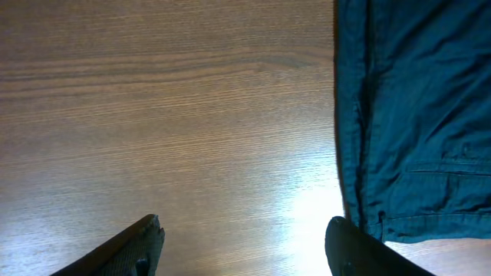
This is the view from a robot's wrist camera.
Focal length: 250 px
The lateral offset of the navy garment at 413,54 from the gripper fingertips is 18.9 cm right.
Per the wrist feed, pointing the jaws at the navy garment at 413,54 needs a move up.
The gripper's remaining advance to be level with the navy garment at 413,54 is 22.1 cm.
